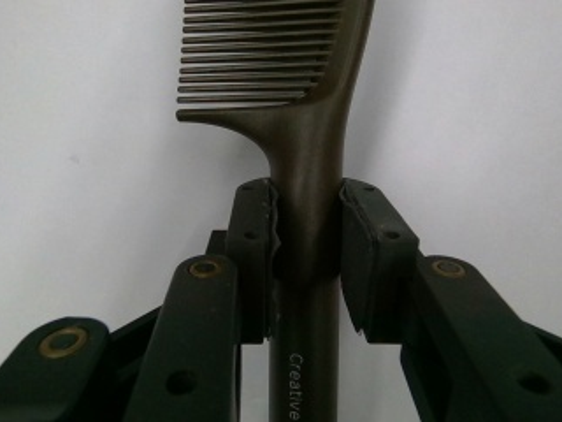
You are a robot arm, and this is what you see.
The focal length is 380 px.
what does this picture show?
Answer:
a dark comb with its handle between the black jaws of a gripper, against a plain whitish background.
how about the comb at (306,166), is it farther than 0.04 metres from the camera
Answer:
Yep.
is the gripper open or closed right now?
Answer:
it's partly closed, with a gap still between the jaws.
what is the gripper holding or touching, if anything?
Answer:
it's gripping the handle of a dark comb.
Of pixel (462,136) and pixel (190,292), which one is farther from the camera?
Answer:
Pixel (462,136).
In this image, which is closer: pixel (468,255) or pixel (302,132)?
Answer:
Pixel (302,132).
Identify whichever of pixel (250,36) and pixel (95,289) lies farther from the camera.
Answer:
Pixel (95,289).
